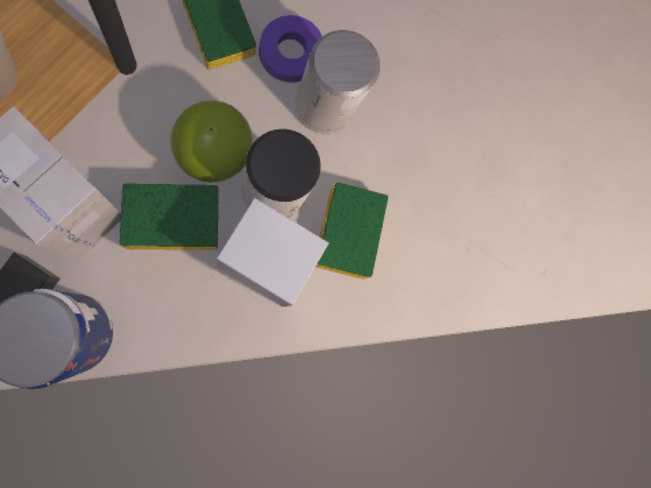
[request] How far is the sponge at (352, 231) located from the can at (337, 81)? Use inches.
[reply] 6.1in
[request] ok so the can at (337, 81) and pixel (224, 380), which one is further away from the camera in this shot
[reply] Pixel (224, 380)
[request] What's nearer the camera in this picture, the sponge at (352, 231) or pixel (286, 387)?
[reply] The sponge at (352, 231)
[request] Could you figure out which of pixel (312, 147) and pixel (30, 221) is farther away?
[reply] Pixel (312, 147)
